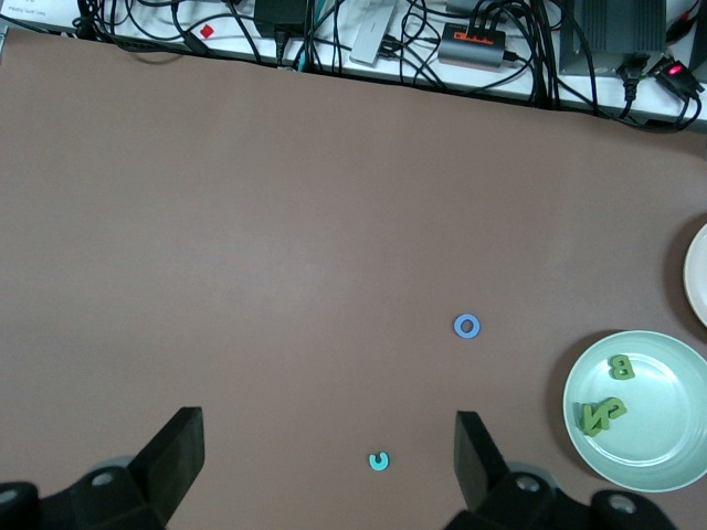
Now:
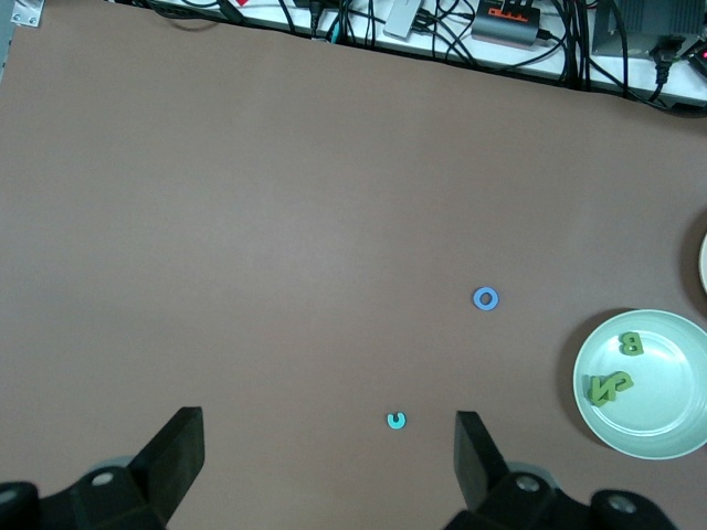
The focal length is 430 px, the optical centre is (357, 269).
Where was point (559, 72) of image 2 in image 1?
[528, 92]
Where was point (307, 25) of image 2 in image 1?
[273, 55]
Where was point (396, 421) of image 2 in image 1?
[378, 461]
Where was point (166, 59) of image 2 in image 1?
[129, 92]
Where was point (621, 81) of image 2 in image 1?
[590, 99]
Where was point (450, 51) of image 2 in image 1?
[418, 75]
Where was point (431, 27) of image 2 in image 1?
[397, 52]
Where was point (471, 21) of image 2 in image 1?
[437, 45]
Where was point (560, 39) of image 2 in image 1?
[527, 60]
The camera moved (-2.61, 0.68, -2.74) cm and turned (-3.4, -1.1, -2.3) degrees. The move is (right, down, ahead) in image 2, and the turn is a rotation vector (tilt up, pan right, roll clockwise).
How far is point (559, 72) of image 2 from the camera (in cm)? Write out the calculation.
Match in image 1: (528, 92)
Lens distortion: small
Corrected for the turn = (528, 92) rotated by (3.4, 1.1, 2.3) degrees = (550, 67)
Disparity in x = 550 - 559 = -9 px, too small to triangulate
Estimated depth ≈ 64.2 cm
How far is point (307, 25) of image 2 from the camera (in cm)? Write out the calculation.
Match in image 1: (273, 55)
Lens distortion: small
Corrected for the turn = (273, 55) rotated by (3.4, 1.1, 2.3) degrees = (288, 20)
Disparity in x = 288 - 307 = -19 px
Pixels from centre = 288 - 357 = -69 px
Depth = (focal length · move right - pixels from centre · move ahead) / disparity = (430 · (-2.61) - (-69) · (-2.74)) / (-19) = (-1122.3 - 189.06) / (-19) = -1311.36 / (-19) = 69.0 cm
